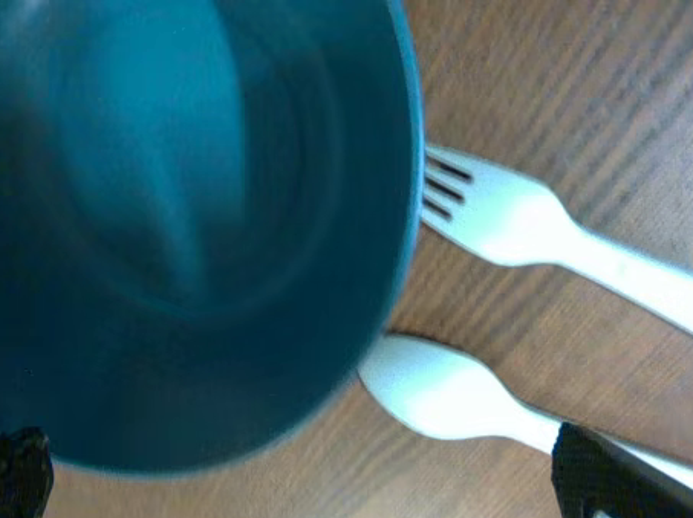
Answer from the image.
If the fork located at x=493, y=208 were pushed sideways toward the image's nearest edge, would it go right or left?
Right.
If the camera pans steadily, which direction, right or left, keeps the fork located at x=493, y=208 in view the longest?
Right.
Suppose you stand behind the camera facing the same way. Which shoulder, left or right, is the blue bowl located at x=115, y=173 farther from?
Right.
